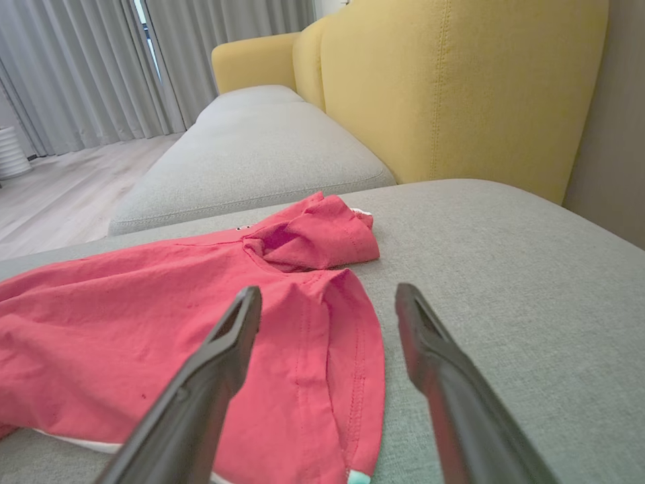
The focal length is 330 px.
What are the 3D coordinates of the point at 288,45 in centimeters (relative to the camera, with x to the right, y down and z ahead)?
(-23.8, -137.9, 242.9)

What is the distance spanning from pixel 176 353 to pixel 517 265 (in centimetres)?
26.5

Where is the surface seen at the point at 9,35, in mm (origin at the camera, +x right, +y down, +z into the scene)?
(-2653, -1755, 2793)

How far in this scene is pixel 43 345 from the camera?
0.600 ft

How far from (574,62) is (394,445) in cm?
63.3

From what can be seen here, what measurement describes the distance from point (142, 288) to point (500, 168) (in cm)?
58.9

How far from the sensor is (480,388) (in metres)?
0.069

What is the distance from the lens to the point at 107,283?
0.216 meters

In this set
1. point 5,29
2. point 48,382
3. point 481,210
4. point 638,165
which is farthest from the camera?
point 5,29

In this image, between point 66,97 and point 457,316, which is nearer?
point 457,316

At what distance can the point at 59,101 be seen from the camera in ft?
10.090

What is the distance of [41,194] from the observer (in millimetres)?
2062

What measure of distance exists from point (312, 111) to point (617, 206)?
3.104 feet

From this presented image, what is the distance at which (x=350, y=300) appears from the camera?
0.206 meters

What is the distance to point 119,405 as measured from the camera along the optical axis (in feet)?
0.535

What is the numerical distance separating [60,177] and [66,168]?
280mm

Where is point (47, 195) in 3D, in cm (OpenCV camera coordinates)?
(-168.1, -28.2, 201.7)

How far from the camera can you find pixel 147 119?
327.6 centimetres

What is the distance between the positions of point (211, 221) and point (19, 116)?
390.1 cm

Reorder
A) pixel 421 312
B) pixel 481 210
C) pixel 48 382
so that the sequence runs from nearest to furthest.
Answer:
1. pixel 421 312
2. pixel 48 382
3. pixel 481 210

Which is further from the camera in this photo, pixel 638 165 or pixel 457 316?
pixel 638 165

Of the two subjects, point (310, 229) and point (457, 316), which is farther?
point (310, 229)

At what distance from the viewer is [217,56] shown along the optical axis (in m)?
2.489
